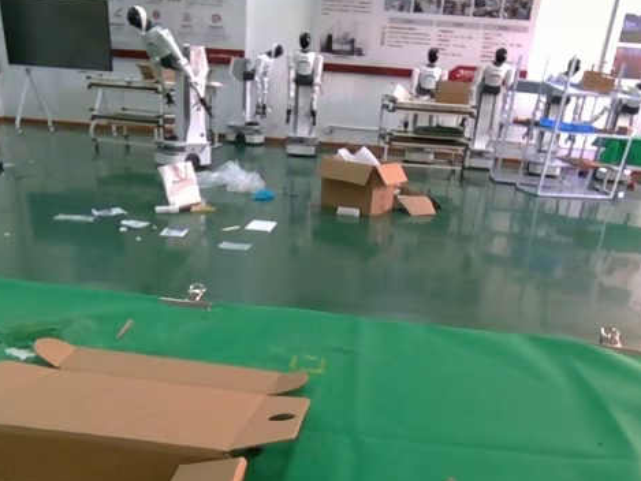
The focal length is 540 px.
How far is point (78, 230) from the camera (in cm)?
334.9
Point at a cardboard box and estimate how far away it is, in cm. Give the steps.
Pixel: (353, 185)
Endpoints: (358, 207), (362, 164)
Apparent size = √((362 − 358)² + (207 − 164)²) = 43 px
True size ≈ 32.4 cm
Depth = focal length × true size ÷ apparent size = 540 × 32.4 ÷ 43 = 406.9 cm
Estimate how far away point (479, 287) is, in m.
3.045
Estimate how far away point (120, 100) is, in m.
5.658
